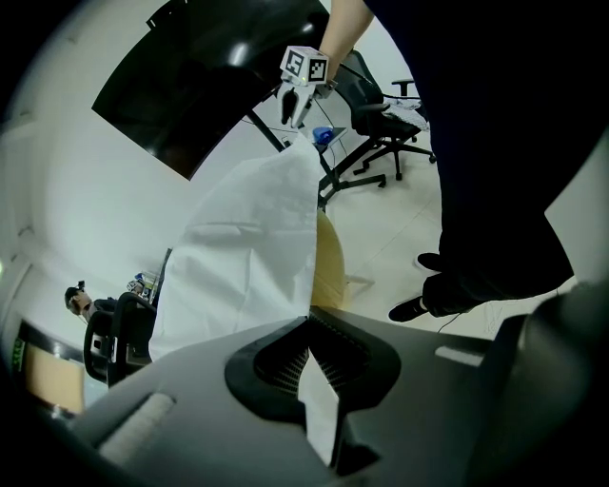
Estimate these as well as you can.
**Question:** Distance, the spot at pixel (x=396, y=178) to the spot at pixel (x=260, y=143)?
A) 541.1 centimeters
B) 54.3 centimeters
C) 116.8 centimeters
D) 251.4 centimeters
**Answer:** C) 116.8 centimeters

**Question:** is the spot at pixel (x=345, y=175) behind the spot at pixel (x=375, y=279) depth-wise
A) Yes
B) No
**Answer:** A) Yes

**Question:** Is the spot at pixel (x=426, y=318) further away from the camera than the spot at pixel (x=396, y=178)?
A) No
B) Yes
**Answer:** A) No

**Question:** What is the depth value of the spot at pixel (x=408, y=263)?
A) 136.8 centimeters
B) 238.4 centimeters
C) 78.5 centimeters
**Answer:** C) 78.5 centimeters

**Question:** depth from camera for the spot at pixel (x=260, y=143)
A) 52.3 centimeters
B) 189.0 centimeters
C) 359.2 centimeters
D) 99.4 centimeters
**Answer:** D) 99.4 centimeters

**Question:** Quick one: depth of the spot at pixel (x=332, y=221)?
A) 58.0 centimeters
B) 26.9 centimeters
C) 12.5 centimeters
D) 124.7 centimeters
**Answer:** D) 124.7 centimeters

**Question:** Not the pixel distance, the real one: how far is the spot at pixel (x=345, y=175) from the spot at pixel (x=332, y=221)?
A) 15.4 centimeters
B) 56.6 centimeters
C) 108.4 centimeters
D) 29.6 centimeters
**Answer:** B) 56.6 centimeters

